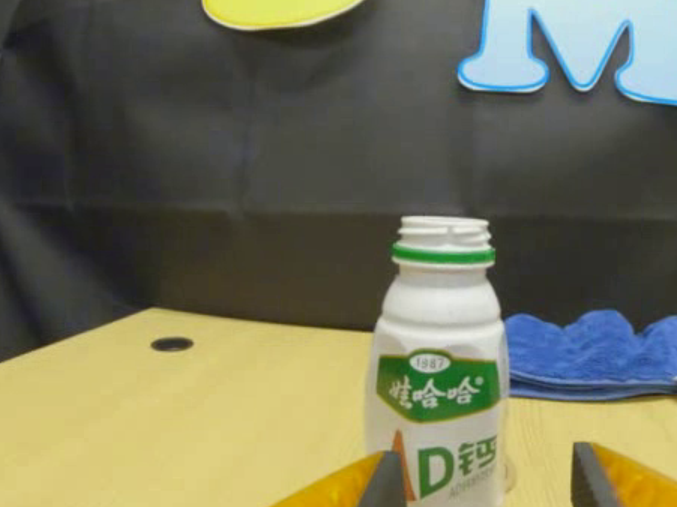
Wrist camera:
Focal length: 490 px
(1) How much more remote from the camera is point column 296, row 44 than point column 557, row 122?
Solution: Point column 296, row 44 is 90 mm farther back.
(2) How far apart, point to point, are point column 401, row 74 and point column 557, row 122?
Solution: It comes to 232 mm.
(3) What distance separates point column 577, row 147 from the camera?
Solution: The depth is 576 mm.
(4) Tell me the distance from the camera to point column 326, row 45.
Solution: Its depth is about 656 mm.
(5) Can you estimate how far point column 577, row 147 is from point column 493, row 236?
Solution: 183 mm
(6) please estimate depth for point column 401, row 74
Solution: Its depth is about 630 mm.
(7) Any idea how far point column 326, row 45 is from point column 296, row 44?
Solution: About 49 mm apart.
(8) How far from the camera would you say point column 493, row 236 is?
Solution: About 624 mm.
